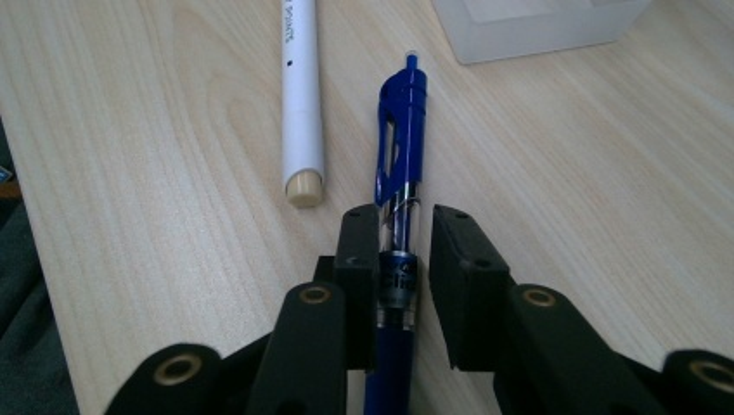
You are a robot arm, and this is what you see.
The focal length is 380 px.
Camera distance of the white marker-like stick located at column 300, row 95? A rough figure will do. Around 122 millimetres
Camera distance of the surface at column 141, row 63? A rough figure will do. Around 138 millimetres
Camera distance of the blue click pen located at column 399, row 130? A rough figure will do. Around 102 millimetres
Camera distance of the surface at column 236, row 125? A rough figure will do. Around 130 millimetres
